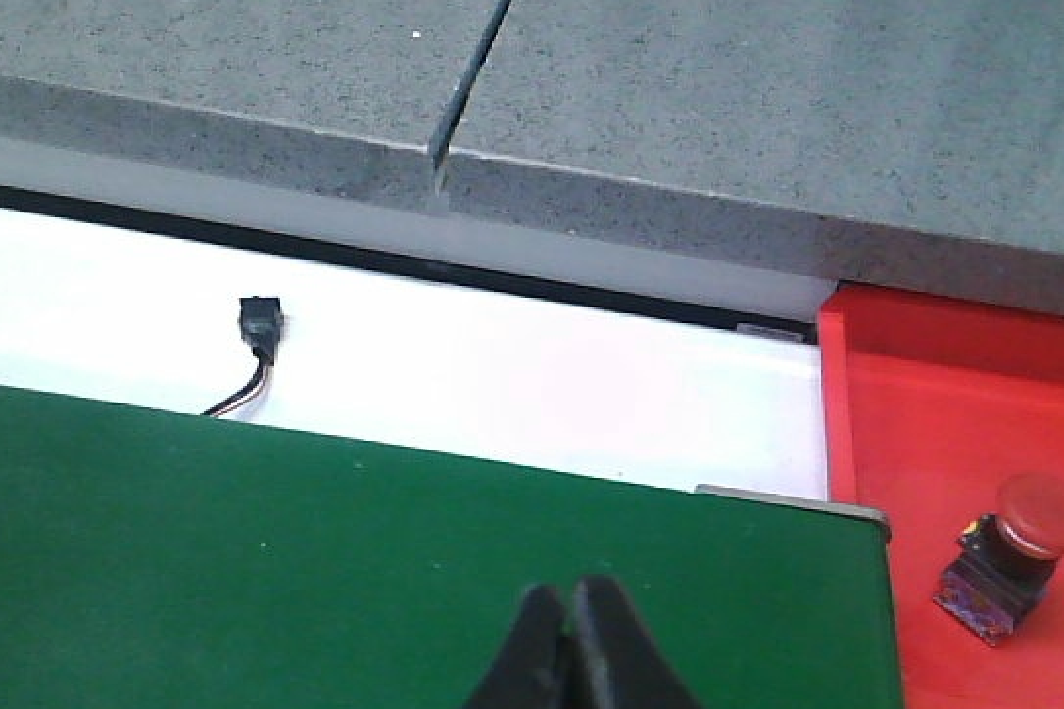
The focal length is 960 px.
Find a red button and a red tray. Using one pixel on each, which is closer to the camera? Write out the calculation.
Red button: pixel (1049, 523), depth ≈ 38.2 cm
Red tray: pixel (953, 396), depth ≈ 53.3 cm
Comparison: 38.2 < 53.3
Answer: red button
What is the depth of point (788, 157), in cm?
50.9
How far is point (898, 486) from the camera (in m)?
0.48
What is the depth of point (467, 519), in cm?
36.7
